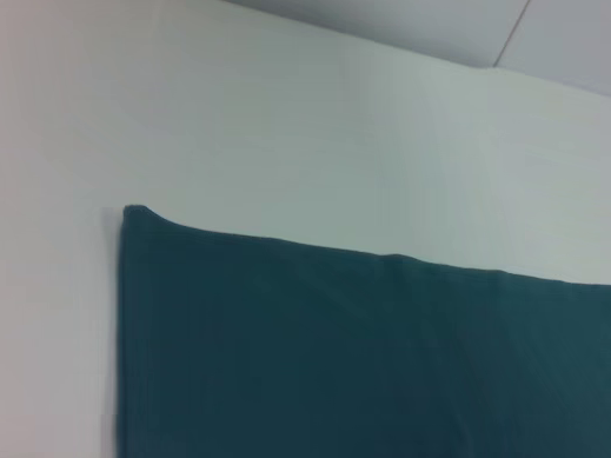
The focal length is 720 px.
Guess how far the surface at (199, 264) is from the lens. 41.5 cm.
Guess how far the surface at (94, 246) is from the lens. 40.3 cm.
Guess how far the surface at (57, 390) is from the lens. 32.2 cm.
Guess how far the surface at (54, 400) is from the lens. 31.8 cm.
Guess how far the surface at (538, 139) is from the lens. 73.2 cm.
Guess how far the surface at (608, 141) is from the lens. 79.0 cm.
